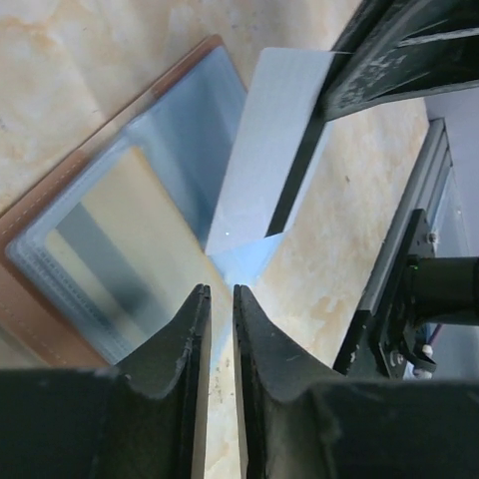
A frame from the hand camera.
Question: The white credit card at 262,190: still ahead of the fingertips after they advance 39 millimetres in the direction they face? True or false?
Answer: true

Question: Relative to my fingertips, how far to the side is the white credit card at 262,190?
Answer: right 1.7 centimetres

